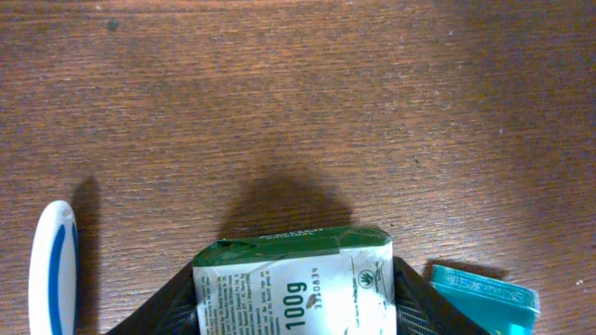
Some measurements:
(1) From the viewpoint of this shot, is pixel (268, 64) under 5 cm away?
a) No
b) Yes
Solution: a
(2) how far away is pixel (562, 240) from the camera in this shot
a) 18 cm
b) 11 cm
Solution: b
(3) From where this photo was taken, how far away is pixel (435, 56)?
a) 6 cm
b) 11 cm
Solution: b
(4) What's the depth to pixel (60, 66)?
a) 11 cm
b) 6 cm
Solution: a
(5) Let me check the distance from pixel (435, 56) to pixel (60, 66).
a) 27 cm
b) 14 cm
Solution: b
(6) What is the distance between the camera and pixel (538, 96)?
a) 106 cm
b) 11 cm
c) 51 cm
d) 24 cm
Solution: b
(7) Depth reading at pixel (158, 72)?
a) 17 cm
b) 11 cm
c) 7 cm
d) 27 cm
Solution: b
